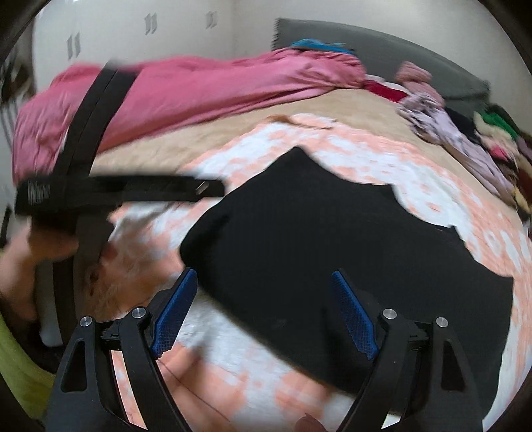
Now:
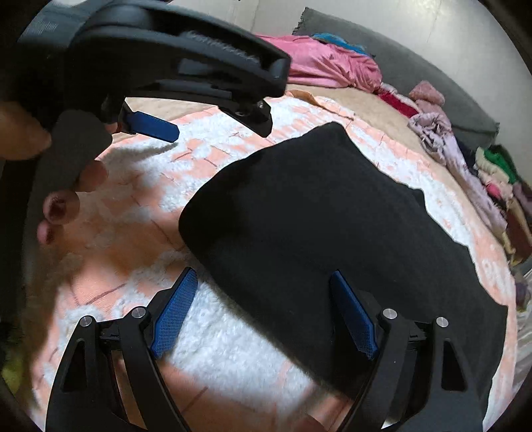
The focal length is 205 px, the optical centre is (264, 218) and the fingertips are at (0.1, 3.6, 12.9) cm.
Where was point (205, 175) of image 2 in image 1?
[197, 218]
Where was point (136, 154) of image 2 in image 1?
[145, 218]
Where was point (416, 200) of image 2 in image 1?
[385, 197]
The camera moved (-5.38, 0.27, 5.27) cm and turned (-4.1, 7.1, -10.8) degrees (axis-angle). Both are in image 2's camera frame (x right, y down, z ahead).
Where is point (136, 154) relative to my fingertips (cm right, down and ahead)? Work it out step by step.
Match in image 1: (145, 218)
Lens distortion: too large to triangulate
Depth: about 15.9 cm
Right of the camera: about -12.1 cm
Down from the camera: about -6.1 cm
Offset = (right, down, depth) - fingertips = (-12.1, -6.1, 15.9) - (0.1, 3.6, 12.9) = (-12.2, -9.7, 3.0) cm
Between the fingers? no
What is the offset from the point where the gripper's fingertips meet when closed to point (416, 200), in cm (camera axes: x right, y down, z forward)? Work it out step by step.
Match in image 1: (385, 197)
Lens distortion: too large to triangulate
Depth: about 18.9 cm
Right of the camera: about 17.7 cm
Down from the camera: about -2.0 cm
Offset = (right, down, depth) - fingertips = (17.7, -2.0, 18.9) - (0.1, 3.6, 12.9) = (17.6, -5.6, 6.0) cm
Between the fingers? no
